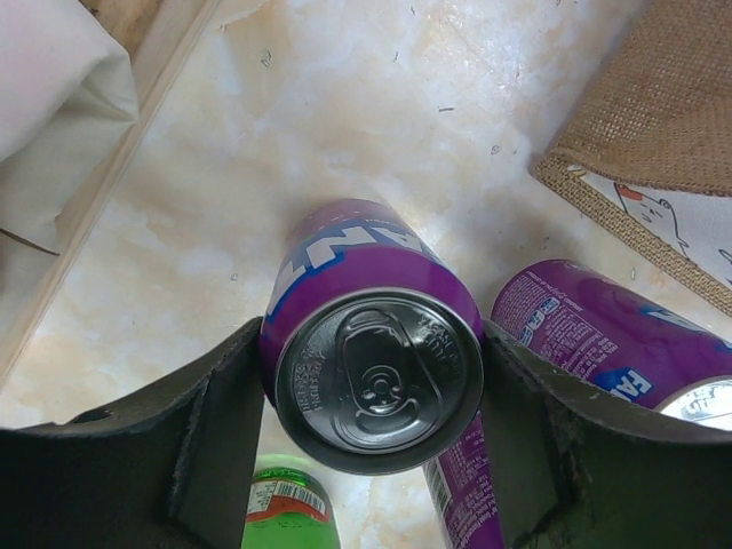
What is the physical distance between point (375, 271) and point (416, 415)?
0.040m

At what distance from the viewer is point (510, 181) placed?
0.220 m

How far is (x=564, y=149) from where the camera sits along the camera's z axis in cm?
19.9

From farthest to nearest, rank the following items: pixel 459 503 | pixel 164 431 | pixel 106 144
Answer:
pixel 459 503 → pixel 106 144 → pixel 164 431

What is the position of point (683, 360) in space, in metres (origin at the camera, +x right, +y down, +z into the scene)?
(0.097, 0.027, 0.138)

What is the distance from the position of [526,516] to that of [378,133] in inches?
6.50

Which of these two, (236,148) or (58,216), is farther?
(236,148)

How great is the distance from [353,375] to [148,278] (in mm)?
148

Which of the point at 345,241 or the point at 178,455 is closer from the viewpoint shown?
the point at 178,455

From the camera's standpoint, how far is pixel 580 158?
18.8 cm

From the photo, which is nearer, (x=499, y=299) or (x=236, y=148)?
(x=236, y=148)

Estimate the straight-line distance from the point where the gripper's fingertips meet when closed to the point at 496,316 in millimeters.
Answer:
102

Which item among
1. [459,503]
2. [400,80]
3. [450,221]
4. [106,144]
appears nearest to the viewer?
[106,144]

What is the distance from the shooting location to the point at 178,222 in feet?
0.685

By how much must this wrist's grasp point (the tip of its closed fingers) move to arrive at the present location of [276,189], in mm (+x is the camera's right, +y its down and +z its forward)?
(-46, -59, 60)

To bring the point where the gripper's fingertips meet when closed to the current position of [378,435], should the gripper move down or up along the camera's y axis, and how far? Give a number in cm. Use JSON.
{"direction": "down", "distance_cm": 2.3}

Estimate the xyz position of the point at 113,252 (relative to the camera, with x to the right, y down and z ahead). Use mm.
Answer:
(-122, -11, 210)

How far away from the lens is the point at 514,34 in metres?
0.199

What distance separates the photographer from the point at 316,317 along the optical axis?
0.108m

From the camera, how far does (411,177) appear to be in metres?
0.214

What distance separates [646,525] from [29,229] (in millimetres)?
163

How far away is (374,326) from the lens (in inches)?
4.31

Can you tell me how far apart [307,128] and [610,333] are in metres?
0.150

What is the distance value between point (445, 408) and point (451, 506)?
0.263ft

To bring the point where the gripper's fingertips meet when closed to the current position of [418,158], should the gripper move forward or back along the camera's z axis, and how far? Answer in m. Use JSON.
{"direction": "forward", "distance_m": 0.062}

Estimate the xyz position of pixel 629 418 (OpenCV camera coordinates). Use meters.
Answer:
(0.042, 0.023, 0.072)

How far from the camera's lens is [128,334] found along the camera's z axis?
223mm
